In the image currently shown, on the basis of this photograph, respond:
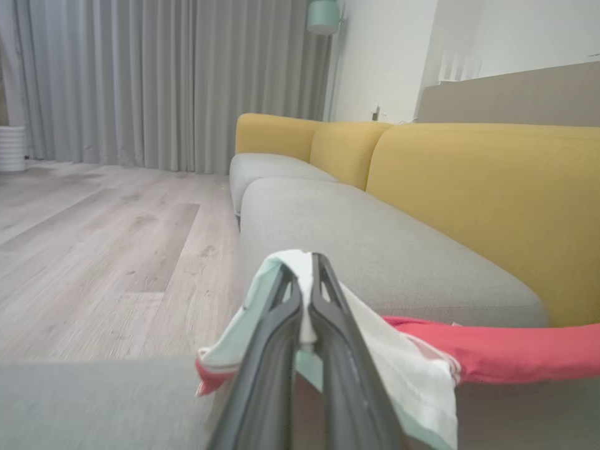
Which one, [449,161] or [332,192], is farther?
[332,192]

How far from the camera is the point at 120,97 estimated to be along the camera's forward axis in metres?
3.027

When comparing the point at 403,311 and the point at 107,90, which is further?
the point at 107,90

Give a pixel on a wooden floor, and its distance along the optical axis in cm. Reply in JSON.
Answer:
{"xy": [60, 249], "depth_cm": 123.9}

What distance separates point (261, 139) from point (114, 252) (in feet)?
5.475

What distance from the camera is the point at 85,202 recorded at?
6.133 feet

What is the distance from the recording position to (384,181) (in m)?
1.368

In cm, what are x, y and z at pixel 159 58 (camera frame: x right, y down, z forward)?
(-135.9, -161.6, 298.6)

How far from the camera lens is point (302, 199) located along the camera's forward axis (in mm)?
967

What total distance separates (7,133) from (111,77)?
1.092m

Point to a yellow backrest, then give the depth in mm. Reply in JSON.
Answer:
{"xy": [529, 200], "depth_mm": 683}

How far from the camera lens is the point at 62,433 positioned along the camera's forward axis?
192 mm

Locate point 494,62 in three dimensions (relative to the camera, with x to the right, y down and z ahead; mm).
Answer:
(975, -814, 1511)

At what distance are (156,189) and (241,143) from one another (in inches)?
31.41

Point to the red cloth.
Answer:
[529, 350]

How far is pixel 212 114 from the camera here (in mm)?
3237

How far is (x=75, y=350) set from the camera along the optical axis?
0.735m

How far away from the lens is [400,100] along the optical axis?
1.856 m

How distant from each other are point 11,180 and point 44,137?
3.658ft
